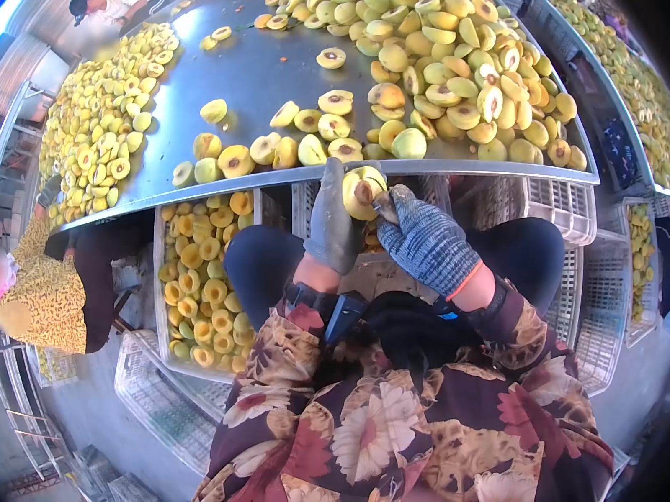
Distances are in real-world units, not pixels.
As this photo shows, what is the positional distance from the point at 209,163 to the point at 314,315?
341mm

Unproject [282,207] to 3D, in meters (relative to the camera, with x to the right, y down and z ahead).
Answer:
(-0.158, -0.131, 0.757)

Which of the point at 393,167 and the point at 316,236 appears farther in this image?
the point at 393,167

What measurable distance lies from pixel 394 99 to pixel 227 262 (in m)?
0.406

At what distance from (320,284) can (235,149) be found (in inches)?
11.99

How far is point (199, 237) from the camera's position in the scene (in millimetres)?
598

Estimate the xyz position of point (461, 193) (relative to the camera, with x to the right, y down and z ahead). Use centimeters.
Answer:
(37.9, -16.9, 68.8)

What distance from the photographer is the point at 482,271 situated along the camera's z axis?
24.7 centimetres

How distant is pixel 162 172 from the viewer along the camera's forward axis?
50.0cm

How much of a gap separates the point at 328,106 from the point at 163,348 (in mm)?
761

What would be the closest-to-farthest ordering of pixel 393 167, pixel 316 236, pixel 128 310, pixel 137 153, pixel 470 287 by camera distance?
1. pixel 470 287
2. pixel 316 236
3. pixel 393 167
4. pixel 137 153
5. pixel 128 310

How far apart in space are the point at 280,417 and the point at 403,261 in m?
0.210

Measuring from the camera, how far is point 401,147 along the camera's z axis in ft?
1.250

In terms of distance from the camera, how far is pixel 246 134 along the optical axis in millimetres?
475

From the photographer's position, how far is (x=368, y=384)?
25.6 cm

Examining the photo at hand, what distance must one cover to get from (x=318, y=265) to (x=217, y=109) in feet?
1.361

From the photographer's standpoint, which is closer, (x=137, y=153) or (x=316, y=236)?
(x=316, y=236)

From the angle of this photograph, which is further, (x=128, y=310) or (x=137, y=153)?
(x=128, y=310)

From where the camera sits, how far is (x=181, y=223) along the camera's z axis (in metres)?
0.604

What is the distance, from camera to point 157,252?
0.624 meters

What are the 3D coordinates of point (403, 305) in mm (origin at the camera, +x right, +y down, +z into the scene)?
(120, 94, 428)

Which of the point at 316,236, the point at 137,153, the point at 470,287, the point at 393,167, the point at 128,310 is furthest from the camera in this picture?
the point at 128,310

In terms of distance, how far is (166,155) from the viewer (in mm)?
504
